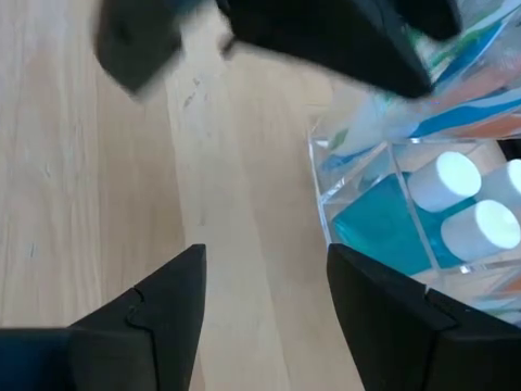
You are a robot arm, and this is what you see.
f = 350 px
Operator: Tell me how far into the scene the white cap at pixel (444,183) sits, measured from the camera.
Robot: About 15.1 centimetres
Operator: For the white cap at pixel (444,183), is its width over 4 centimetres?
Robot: No
